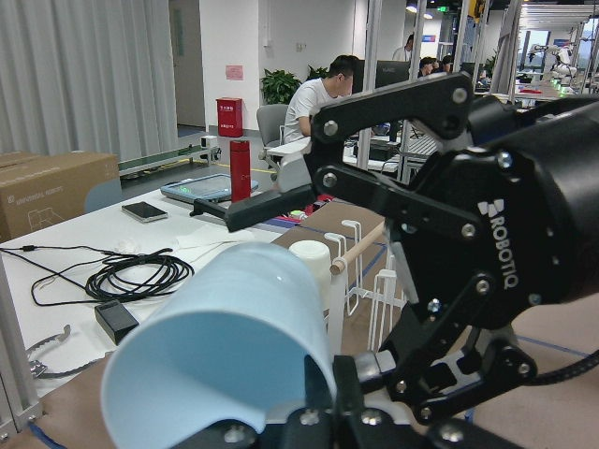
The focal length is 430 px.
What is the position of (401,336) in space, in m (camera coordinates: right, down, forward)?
(0.047, 0.052, 0.206)

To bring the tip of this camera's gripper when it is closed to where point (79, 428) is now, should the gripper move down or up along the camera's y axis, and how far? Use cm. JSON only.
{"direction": "down", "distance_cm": 17.6}

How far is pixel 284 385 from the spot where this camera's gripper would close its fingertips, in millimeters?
37

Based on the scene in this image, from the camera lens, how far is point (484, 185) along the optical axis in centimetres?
17.4

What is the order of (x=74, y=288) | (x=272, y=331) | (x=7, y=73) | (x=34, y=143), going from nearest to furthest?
(x=272, y=331)
(x=74, y=288)
(x=7, y=73)
(x=34, y=143)

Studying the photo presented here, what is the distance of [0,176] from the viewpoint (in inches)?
102.70

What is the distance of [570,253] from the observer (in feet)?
0.524

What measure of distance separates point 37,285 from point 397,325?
960 mm

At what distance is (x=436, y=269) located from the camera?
0.607 ft

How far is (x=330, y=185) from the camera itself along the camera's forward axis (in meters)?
0.169

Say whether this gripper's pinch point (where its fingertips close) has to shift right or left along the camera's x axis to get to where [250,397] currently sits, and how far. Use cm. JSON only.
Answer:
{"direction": "left", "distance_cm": 3.4}

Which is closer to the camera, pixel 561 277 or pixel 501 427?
pixel 561 277

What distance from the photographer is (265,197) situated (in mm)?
173

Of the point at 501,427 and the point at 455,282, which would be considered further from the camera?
the point at 501,427

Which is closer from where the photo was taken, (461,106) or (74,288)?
(461,106)

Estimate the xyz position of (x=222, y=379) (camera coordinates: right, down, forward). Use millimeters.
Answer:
(-34, 65, 185)

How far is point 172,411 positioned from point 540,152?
17.0 centimetres

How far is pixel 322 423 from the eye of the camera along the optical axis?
4.40 inches

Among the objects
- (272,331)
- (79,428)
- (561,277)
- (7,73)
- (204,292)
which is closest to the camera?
(204,292)

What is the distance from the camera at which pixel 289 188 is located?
171mm

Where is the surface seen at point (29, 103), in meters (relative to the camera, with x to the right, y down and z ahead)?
(-2.118, -0.958, 3.365)

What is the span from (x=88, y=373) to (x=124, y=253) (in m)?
0.542

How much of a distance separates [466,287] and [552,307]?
0.719 meters

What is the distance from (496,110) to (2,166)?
337.6 cm

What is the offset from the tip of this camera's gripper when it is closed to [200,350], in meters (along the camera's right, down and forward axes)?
(-0.055, -0.005, 0.023)

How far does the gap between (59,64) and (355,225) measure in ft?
12.222

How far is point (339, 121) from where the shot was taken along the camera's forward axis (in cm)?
16.4
